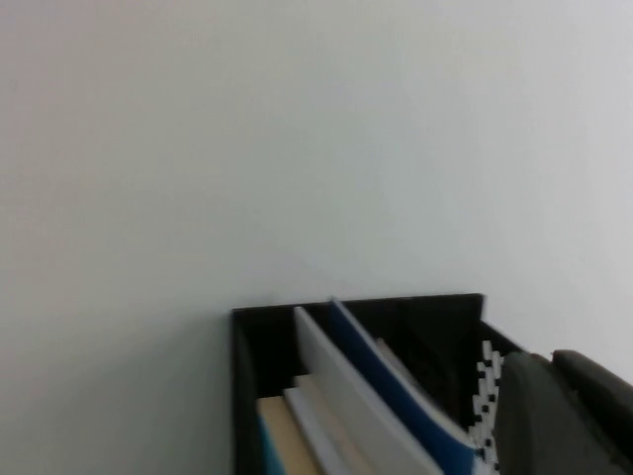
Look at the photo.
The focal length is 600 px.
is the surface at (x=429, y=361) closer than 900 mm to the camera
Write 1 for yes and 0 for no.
1
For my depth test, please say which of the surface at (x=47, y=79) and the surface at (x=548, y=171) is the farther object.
The surface at (x=548, y=171).
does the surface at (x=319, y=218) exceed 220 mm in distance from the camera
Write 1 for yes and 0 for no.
1
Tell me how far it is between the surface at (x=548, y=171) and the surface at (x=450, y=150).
About 113 mm.
